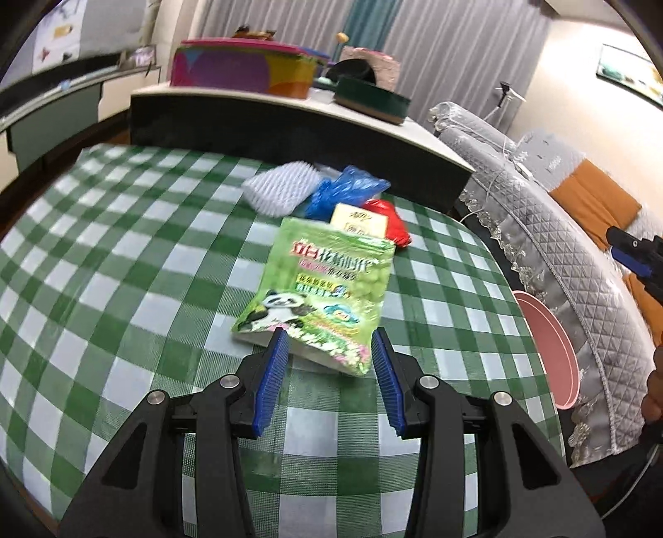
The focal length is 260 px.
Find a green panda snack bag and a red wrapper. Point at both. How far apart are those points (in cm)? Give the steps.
Green panda snack bag: at (323, 282), depth ≈ 19.9 cm
Red wrapper: at (397, 232), depth ≈ 27.8 cm
Offset across the image ≈ 9.6 cm
Depth offset = 27.8 − 19.9 = 7.9 cm
Distance = √(offset across the image² + depth offset²) = √(9.6² + 7.9²) = 12.4 cm
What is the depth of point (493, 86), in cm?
150.6
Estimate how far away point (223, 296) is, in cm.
17.9
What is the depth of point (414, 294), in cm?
24.4
